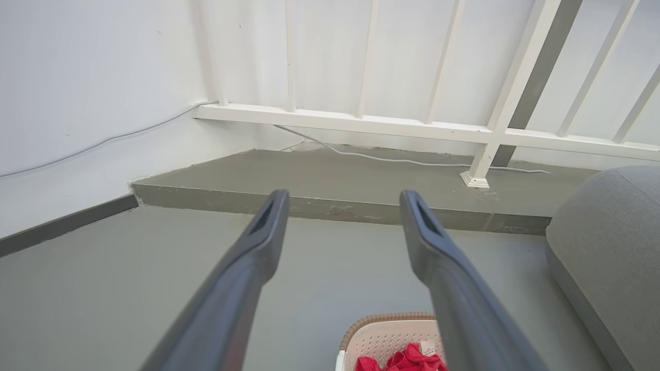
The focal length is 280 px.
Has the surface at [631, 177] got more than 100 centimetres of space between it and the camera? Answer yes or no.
No
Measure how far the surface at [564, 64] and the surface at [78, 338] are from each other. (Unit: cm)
146.2 centimetres
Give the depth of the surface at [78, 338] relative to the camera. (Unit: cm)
50.9 centimetres
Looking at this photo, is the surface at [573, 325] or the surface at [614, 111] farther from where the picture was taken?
The surface at [614, 111]
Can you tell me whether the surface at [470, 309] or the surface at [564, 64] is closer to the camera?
The surface at [470, 309]
